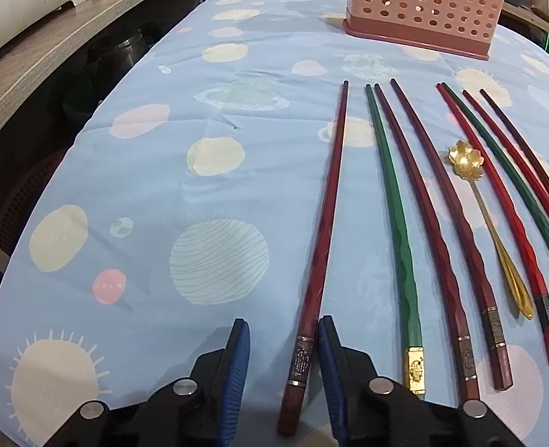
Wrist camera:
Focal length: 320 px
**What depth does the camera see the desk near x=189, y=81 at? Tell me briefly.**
Roughly 24.6 centimetres from the viewpoint.

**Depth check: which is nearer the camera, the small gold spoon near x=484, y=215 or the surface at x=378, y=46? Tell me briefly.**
Looks like the small gold spoon near x=484, y=215.

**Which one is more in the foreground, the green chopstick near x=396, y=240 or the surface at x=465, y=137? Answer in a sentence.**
The green chopstick near x=396, y=240 is nearer.

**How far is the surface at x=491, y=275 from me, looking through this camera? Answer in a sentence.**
The surface at x=491, y=275 sits about 13.4 centimetres away.

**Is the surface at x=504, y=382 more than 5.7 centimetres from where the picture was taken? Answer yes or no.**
yes

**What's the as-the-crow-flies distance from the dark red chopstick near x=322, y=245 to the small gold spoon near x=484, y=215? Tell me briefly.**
About 10.2 centimetres.

